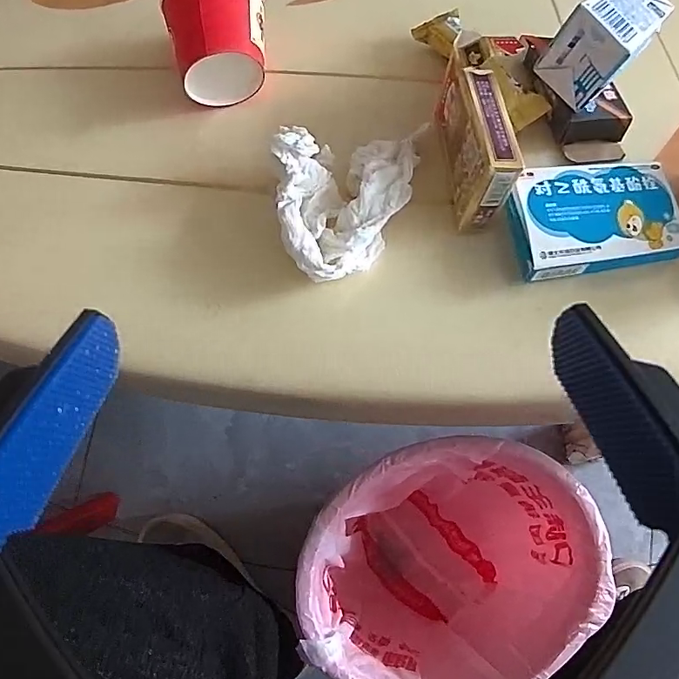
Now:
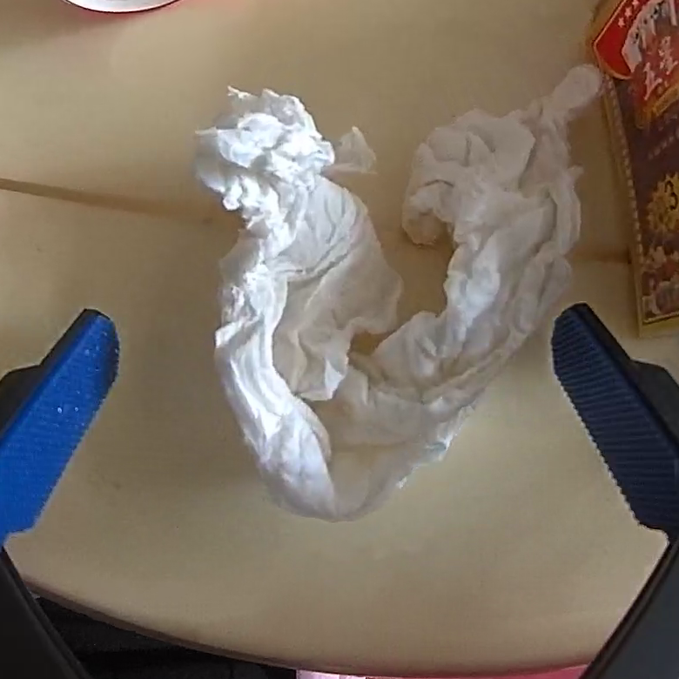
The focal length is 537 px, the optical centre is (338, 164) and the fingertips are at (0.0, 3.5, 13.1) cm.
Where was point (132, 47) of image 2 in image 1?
[214, 122]
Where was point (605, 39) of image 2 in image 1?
[438, 110]
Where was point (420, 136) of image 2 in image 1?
[353, 150]
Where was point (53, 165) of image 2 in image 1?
[180, 172]
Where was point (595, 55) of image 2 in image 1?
[436, 117]
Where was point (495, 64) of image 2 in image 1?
[389, 125]
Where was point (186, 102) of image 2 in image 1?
[250, 143]
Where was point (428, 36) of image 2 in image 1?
[360, 115]
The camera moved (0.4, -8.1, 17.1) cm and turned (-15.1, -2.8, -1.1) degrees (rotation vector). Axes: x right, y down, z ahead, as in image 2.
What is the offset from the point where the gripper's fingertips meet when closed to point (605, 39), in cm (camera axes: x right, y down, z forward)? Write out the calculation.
Same point in image 1: (438, 110)
Lens distortion: too large to triangulate
Estimated depth ≈ 13.7 cm
Right of the camera ≈ 7.6 cm
Down from the camera ≈ -3.6 cm
From the fingertips = (right, down, depth) - fingertips = (7.6, -3.6, 13.7) - (0.0, 3.5, 13.1) = (7.6, -7.1, 0.6) cm
Between the fingers? no
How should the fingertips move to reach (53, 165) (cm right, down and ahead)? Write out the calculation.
Same point in image 1: (180, 172)
Lens distortion: too large to triangulate
Estimated depth ≈ 14.3 cm
Right of the camera ≈ -8.4 cm
Down from the camera ≈ 0.0 cm
From the fingertips = (right, down, depth) - fingertips = (-8.4, 0.0, 14.3) - (0.0, 3.5, 13.1) = (-8.4, -3.5, 1.2) cm
Between the fingers? no
